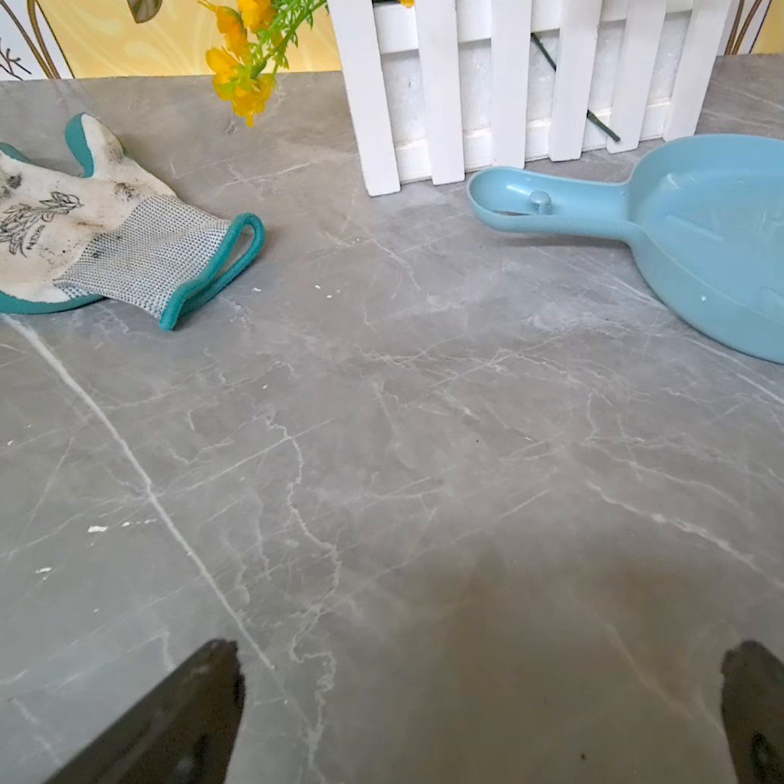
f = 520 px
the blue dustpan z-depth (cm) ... 26.0
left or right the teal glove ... left
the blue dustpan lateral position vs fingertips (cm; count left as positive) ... -13.9
